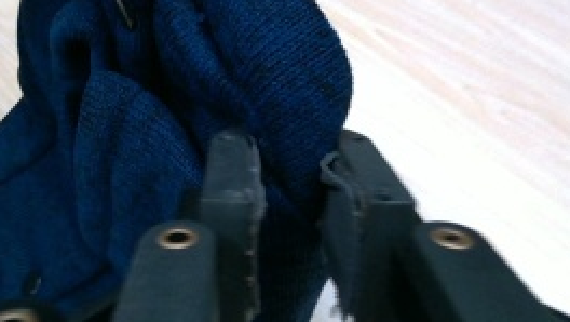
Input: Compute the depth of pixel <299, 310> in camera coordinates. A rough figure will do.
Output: 10 centimeters
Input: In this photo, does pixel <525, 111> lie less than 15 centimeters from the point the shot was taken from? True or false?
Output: false
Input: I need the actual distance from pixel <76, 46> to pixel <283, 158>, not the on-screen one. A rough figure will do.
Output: 7 centimeters
